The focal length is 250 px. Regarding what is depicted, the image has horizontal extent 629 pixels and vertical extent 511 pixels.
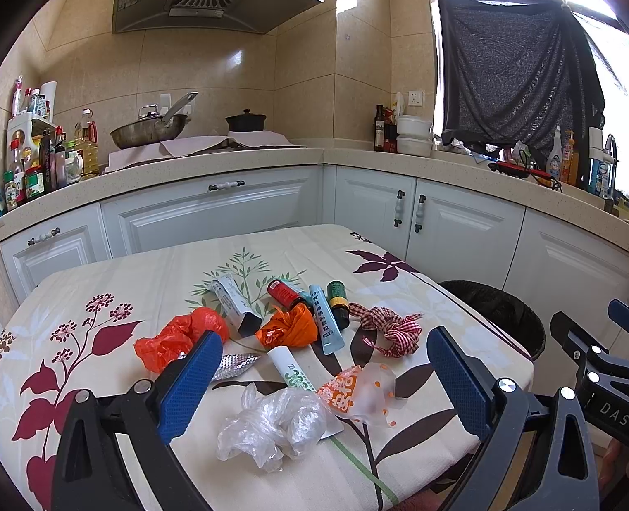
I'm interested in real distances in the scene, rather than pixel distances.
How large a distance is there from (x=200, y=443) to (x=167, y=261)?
1.181 ft

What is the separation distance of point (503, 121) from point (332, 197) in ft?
3.06

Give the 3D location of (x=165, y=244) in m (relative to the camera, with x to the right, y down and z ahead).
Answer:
(-0.439, -0.034, 0.654)

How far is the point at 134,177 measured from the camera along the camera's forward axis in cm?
52.0

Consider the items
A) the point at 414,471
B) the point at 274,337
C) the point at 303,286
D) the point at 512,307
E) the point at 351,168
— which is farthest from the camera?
the point at 351,168

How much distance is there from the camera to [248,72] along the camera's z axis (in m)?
1.10

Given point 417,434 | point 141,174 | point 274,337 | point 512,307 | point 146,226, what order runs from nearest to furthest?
point 417,434 < point 274,337 < point 512,307 < point 141,174 < point 146,226

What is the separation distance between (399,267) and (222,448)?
364mm

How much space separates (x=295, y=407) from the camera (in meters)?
0.15

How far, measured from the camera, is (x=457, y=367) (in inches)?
3.08

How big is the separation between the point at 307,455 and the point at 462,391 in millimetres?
128

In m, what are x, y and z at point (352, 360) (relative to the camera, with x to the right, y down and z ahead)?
(0.036, 0.101, 0.226)

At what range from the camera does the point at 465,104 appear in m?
0.95

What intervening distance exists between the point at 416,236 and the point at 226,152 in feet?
2.08

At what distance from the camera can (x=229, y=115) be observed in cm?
113.4

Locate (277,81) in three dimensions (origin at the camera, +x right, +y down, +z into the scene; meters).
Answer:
(-0.216, -0.988, 1.181)

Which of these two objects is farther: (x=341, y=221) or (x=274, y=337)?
(x=341, y=221)

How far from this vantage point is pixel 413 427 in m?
0.15

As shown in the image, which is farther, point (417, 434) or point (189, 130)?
point (189, 130)

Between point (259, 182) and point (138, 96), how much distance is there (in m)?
0.82

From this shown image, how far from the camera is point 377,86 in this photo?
1078 millimetres

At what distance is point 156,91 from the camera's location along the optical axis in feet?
2.74

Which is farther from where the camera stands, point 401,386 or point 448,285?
point 448,285
